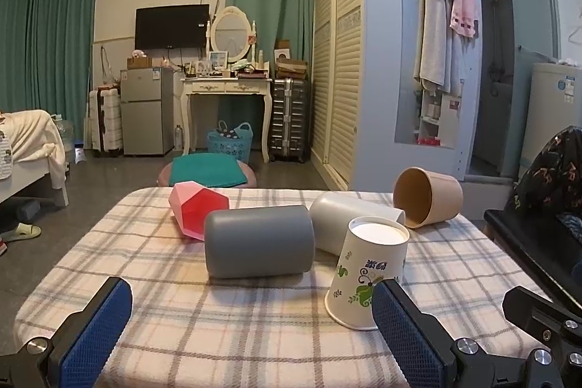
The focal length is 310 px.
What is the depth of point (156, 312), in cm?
25.6
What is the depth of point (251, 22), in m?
2.549
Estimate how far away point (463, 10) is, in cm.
107.1
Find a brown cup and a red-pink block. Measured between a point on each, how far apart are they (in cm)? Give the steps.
Brown cup: at (434, 203), depth ≈ 37.0 cm
Red-pink block: at (190, 201), depth ≈ 35.8 cm
Gap in the image plane ≈ 31.9 cm
Depth gap = 37.0 - 35.8 = 1.2 cm
Straight-line distance = √(gap in the image plane² + depth gap²) = √(31.9² + 1.2²) = 31.9 cm
